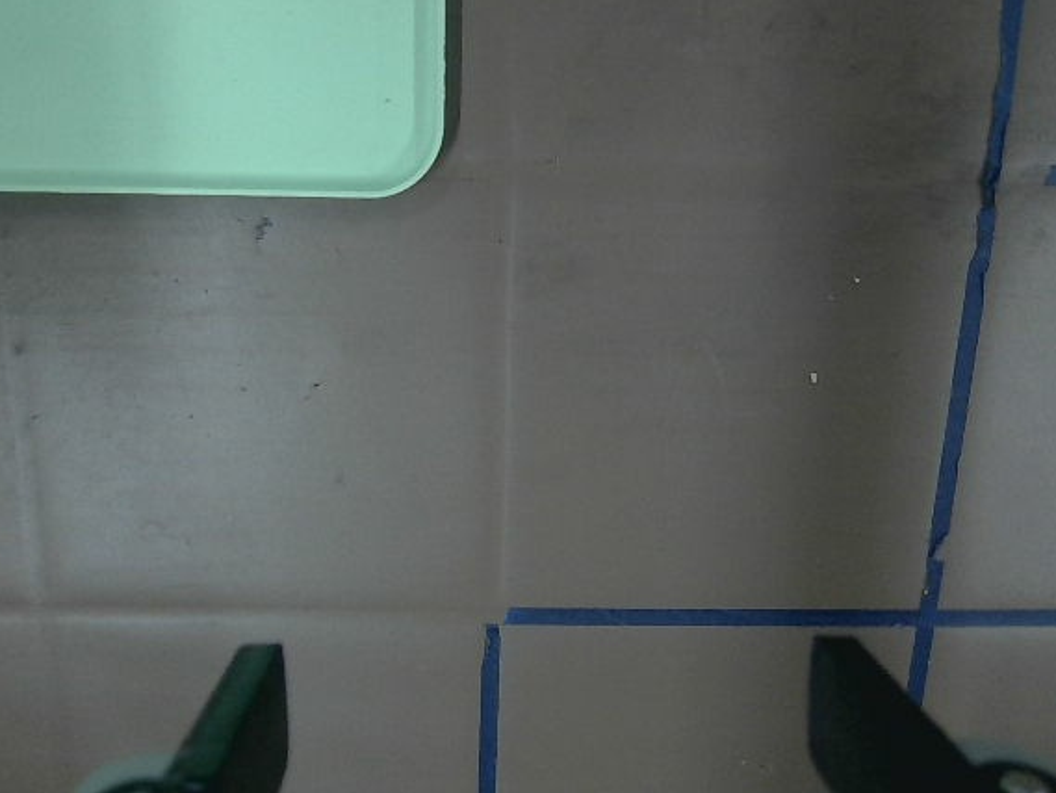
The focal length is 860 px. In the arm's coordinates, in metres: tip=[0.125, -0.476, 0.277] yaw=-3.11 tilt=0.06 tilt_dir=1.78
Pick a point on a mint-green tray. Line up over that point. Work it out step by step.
Mint-green tray: at (77, 47)
Spot straight below the gripper: (501, 378)
Error right in the image ≈ -0.192 m
Error up in the image ≈ 0.162 m
Image right, in the arm's axes = (cos(yaw), sin(yaw)) = (cos(-3.11), sin(-3.11)) = (-1.000, -0.032)
Image up, in the arm's axes = (-sin(yaw), cos(yaw)) = (0.032, -1.000)
Move = error right × image right + error up × image up = -0.192 × (-1.000, -0.032) + 0.162 × (0.032, -1.000) = (0.197, -0.156) m
Goal = tip + move = (0.125, -0.476) + (0.197, -0.156) = (0.322, -0.632) m
Length of the move = √(0.197² + (-0.156)²) = 0.251 m
Already lined up (within 0.02 m)? 0.251 ≥ 0.02, so no
